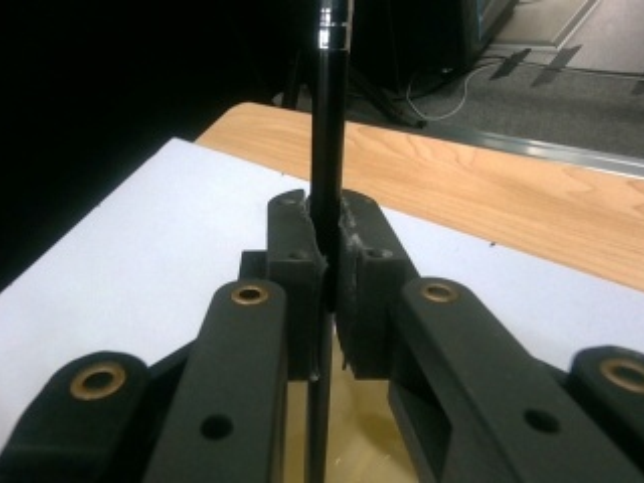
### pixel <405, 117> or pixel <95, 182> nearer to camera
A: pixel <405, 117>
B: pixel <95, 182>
B

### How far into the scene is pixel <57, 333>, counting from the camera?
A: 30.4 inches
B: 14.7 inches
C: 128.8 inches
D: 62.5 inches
B

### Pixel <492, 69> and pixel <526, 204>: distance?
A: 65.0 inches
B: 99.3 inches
A

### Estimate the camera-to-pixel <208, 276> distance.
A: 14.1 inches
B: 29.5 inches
A

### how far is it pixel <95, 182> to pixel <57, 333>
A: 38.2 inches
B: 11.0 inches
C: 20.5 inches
B

